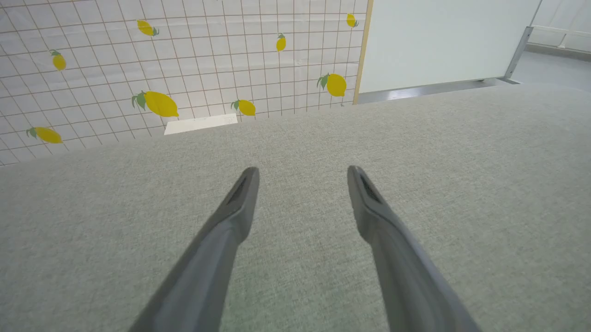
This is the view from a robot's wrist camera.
[INFO] the lemon-print grid wall at (185, 59) depth (from camera): 64.7 centimeters
[INFO] est. distance the lemon-print grid wall at (185, 59) to the spot at (94, 91): 26.8 centimeters
[INFO] 3D distance between the spot at (292, 94) and the white panel at (439, 42): 81.8 centimeters
[INFO] line length the spot at (79, 113) to the spot at (421, 40): 134.0 centimeters
[INFO] the white panel at (439, 42) depth estimate: 106.5 centimeters
[INFO] nearer the camera, the spot at (292, 94) or the spot at (421, 40): the spot at (292, 94)
[INFO] further back: the spot at (79, 113) or the spot at (142, 284): the spot at (79, 113)
